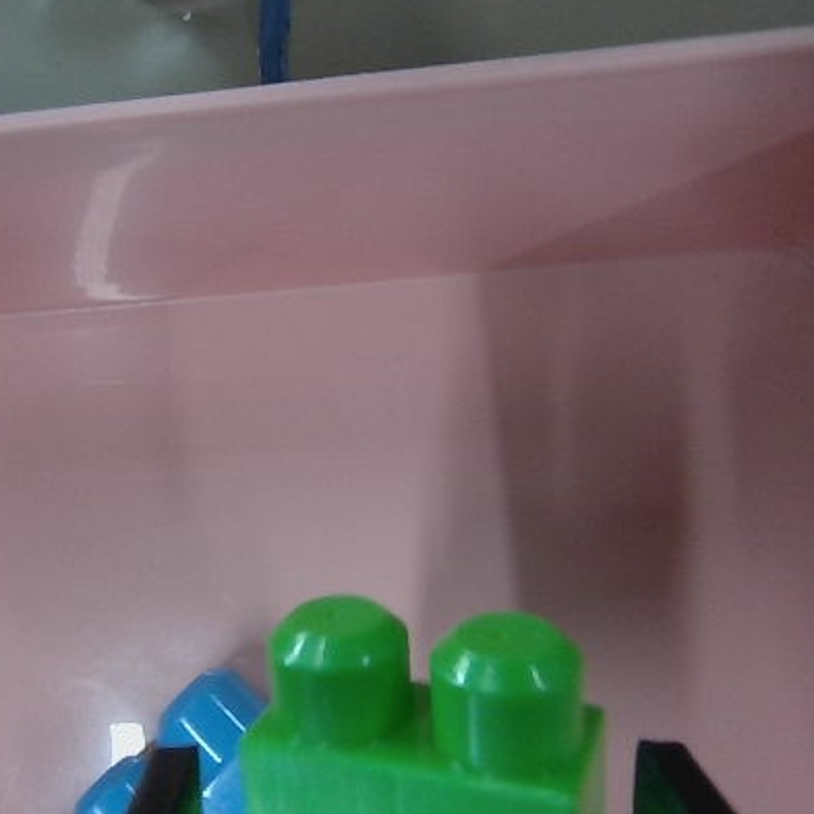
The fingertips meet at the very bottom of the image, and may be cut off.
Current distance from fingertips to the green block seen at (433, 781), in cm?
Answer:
about 1.8 cm
